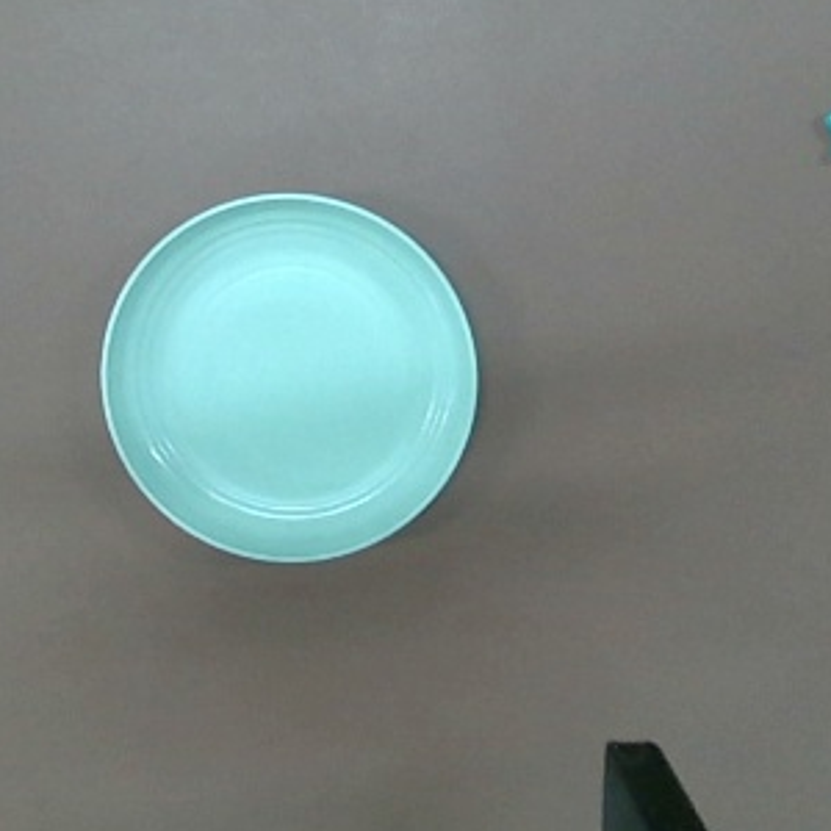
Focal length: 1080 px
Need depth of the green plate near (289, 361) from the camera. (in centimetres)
58.3 cm

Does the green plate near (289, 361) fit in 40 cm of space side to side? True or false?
true

